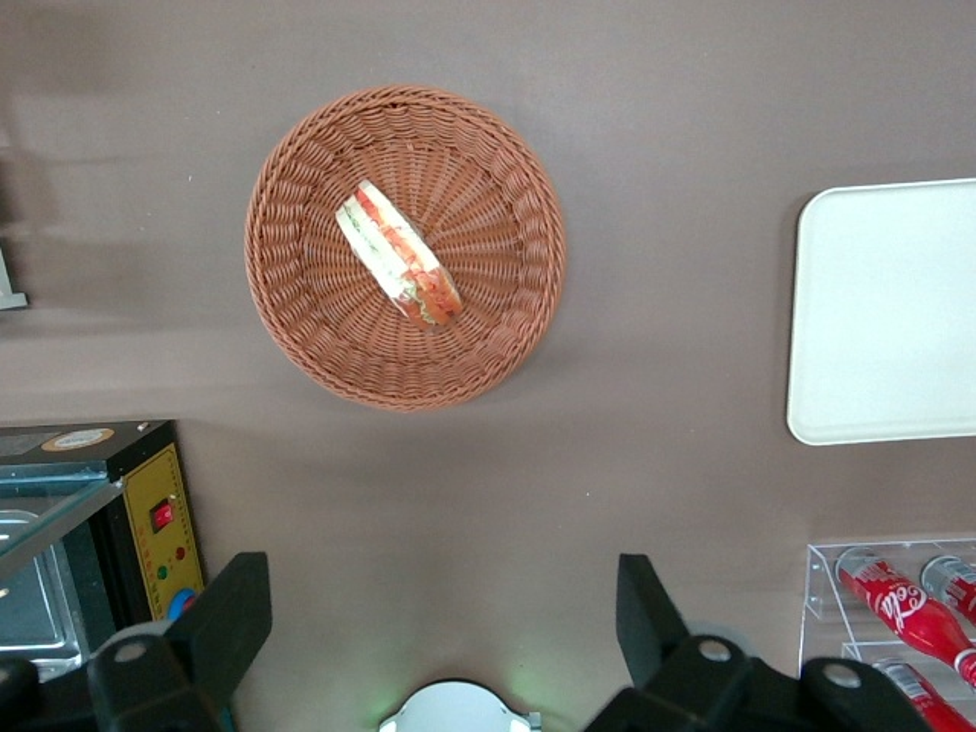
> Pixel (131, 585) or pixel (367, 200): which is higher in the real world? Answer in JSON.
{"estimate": "pixel (131, 585)"}
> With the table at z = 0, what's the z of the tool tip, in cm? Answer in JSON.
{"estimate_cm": 45.9}
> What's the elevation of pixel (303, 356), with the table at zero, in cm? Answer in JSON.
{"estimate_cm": 6.0}
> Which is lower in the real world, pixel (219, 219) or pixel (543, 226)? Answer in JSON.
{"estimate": "pixel (219, 219)"}
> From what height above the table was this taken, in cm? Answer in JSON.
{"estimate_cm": 60.4}
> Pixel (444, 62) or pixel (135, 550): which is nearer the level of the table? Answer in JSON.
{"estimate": "pixel (444, 62)"}
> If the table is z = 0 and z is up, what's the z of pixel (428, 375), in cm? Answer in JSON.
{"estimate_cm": 2.8}
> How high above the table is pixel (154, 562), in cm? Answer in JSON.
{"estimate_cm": 9.0}
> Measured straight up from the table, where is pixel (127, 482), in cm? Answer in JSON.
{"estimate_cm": 10.1}
